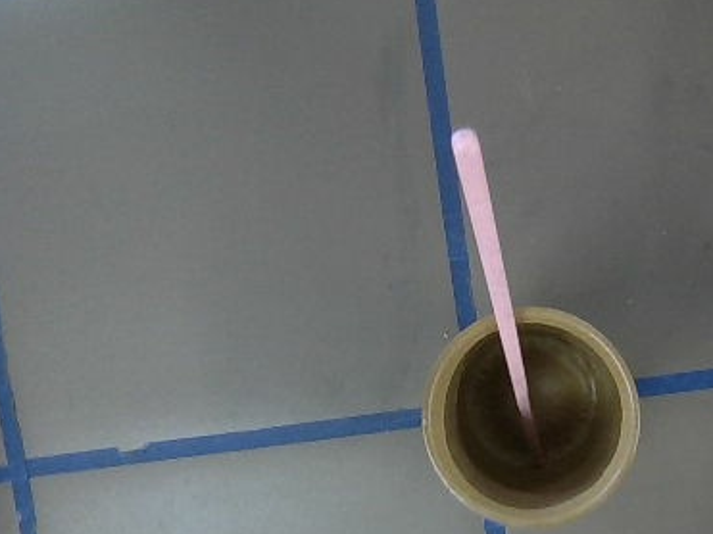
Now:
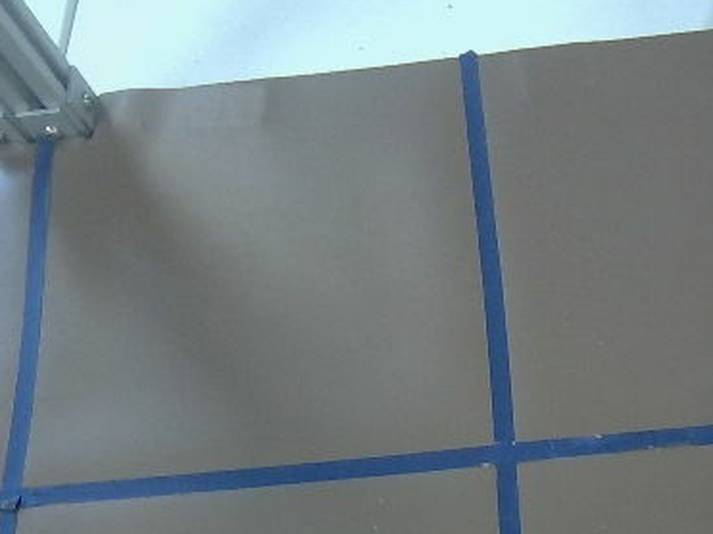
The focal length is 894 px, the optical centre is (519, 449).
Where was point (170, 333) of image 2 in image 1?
out of view
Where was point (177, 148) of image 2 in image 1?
out of view
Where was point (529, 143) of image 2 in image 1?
out of view
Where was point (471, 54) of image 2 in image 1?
out of view
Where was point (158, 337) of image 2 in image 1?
out of view
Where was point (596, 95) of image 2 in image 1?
out of view
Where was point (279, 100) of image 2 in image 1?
out of view
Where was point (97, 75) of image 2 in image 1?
out of view
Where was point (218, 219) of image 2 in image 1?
out of view
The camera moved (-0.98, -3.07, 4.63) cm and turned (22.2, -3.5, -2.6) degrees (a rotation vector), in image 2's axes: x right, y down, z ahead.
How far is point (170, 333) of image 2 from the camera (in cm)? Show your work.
Match in image 1: out of view, so can't triangulate
Estimated depth ≈ 45.9 cm
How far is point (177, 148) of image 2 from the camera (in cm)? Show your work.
Match in image 1: out of view, so can't triangulate
Estimated depth ≈ 49.5 cm
